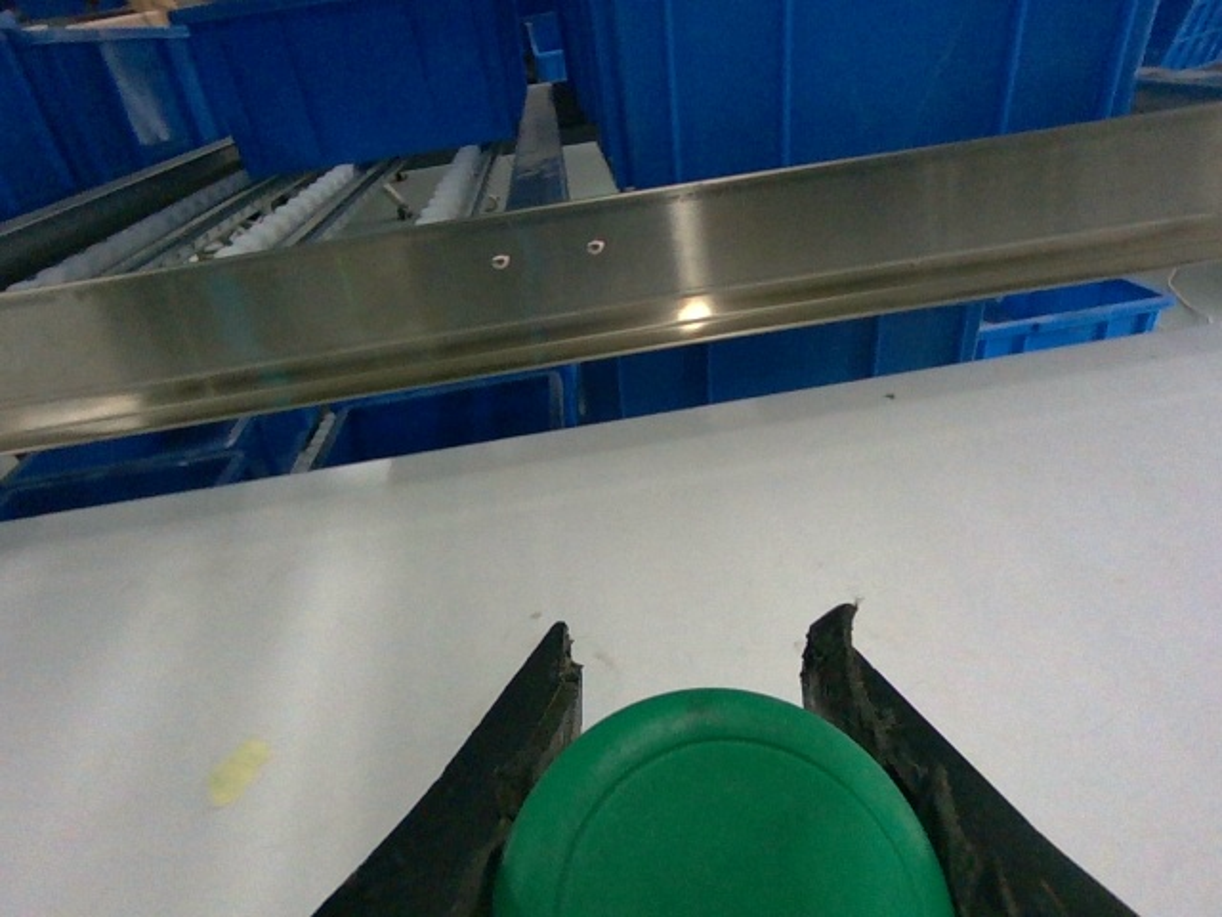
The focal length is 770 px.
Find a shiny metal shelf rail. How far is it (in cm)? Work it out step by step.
Pixel: (940, 224)
Endpoints: (598, 202), (622, 352)
Size in pixels = √((622 - 598)² + (352 - 202)²) = 152 px
Real size ≈ 9.4 cm
Depth = focal length × real size / size in pixels = 770 × 9.4 / 152 = 47.6 cm
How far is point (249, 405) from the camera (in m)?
0.475
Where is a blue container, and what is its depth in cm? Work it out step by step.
Pixel: (319, 85)
Endpoints: (209, 92), (519, 53)
Size in pixels = √((519 - 209)² + (92 - 53)²) = 312 px
Real size ≈ 33.4 cm
Depth = focal length × real size / size in pixels = 770 × 33.4 / 312 = 82.4 cm
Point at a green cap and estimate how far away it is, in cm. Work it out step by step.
Pixel: (711, 803)
Endpoints: (526, 803), (905, 803)
Size in pixels = 905 - 526 = 379 px
Real size ≈ 3.4 cm
Depth = focal length × real size / size in pixels = 770 × 3.4 / 379 = 6.9 cm
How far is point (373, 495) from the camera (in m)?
0.529
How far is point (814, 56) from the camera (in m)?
0.419
